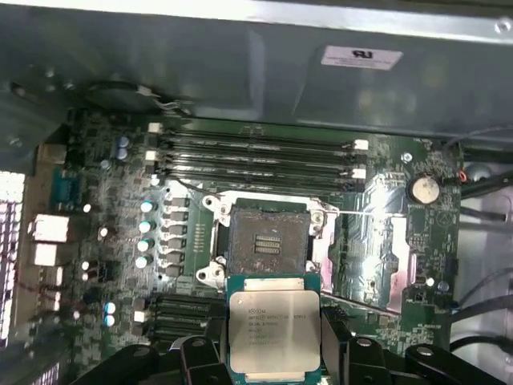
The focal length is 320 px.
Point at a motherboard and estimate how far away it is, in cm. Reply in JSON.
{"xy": [195, 204], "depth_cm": 24.2}
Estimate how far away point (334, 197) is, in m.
0.241
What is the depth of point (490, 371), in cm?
24.8
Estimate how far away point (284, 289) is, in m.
0.148
